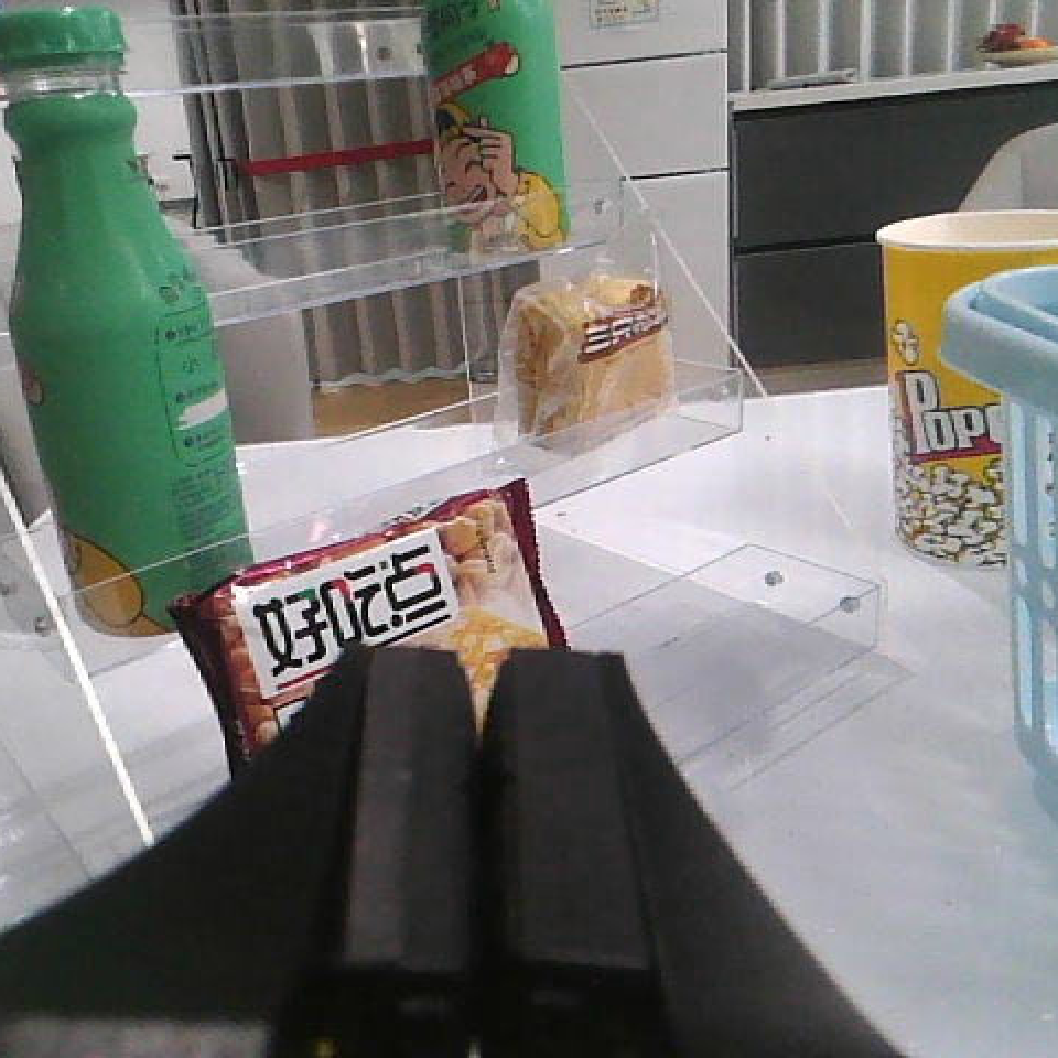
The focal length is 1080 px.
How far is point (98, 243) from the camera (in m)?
0.35
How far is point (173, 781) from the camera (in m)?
0.48
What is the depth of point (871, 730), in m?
0.46
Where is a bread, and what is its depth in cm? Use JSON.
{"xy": [591, 355], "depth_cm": 48.7}
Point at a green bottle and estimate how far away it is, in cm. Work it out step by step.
Location: (120, 375)
Edges: (11, 339), (207, 297)
Span in the image = √((207 - 11)² + (339 - 297)²) = 200 px
Physical span ≈ 6.4 cm
Depth = focal length × physical span / span in the image = 1080 × 6.4 / 200 = 34.6 cm
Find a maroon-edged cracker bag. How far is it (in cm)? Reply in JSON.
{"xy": [384, 620], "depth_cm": 37.5}
